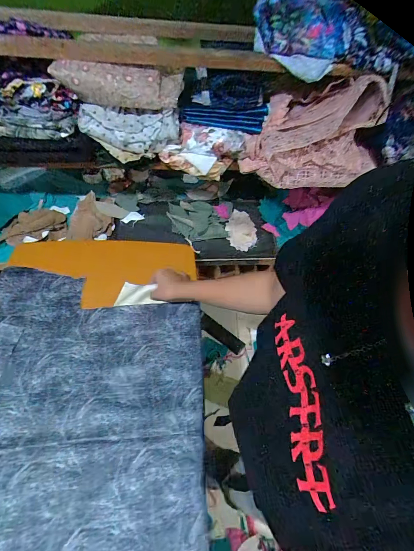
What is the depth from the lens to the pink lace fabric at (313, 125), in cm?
67.2
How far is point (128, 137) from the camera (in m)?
0.631
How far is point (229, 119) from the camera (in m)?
0.649
